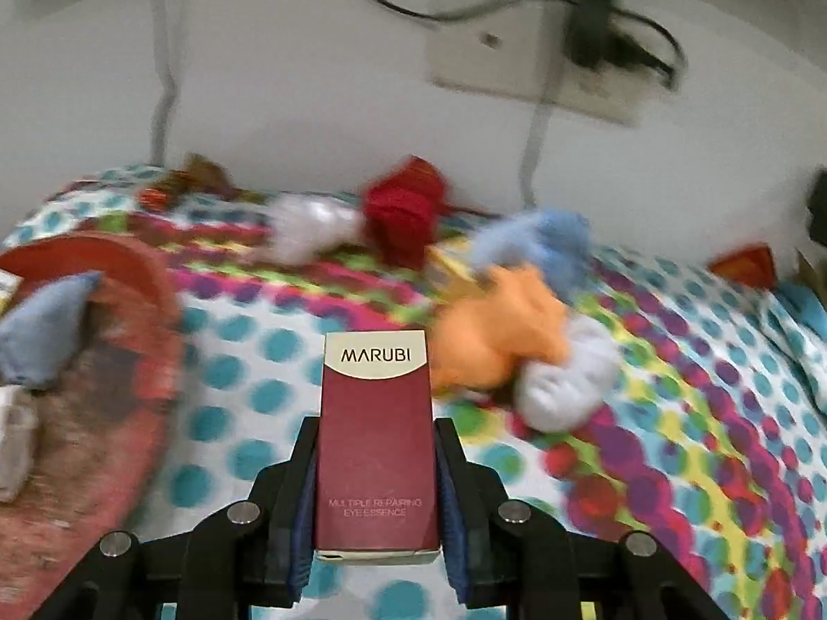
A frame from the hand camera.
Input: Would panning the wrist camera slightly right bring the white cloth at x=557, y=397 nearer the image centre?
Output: yes
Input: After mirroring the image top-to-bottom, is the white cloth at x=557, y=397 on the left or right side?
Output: right
